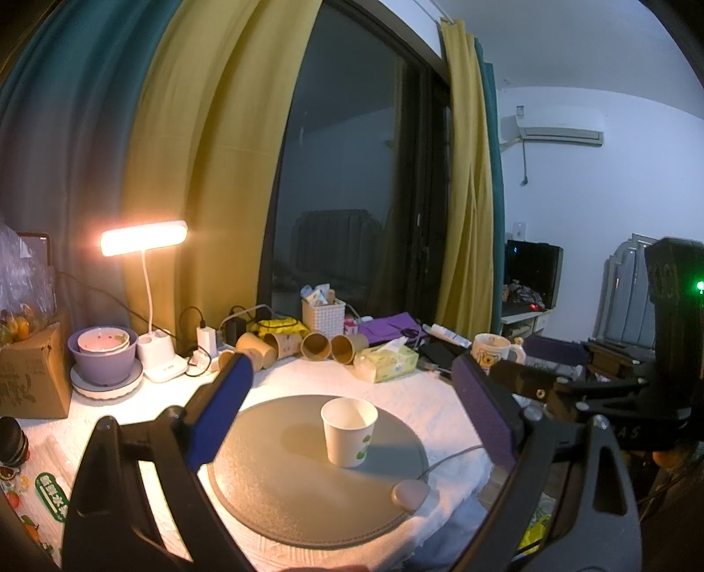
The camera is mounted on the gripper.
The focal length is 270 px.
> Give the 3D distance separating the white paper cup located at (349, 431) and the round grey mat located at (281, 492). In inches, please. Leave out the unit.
4.7
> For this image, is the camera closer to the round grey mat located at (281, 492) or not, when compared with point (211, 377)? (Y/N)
Y
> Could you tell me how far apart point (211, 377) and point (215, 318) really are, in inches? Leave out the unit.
6.1
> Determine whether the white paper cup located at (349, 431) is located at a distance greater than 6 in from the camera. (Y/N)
Y
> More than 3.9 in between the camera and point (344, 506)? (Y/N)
Y
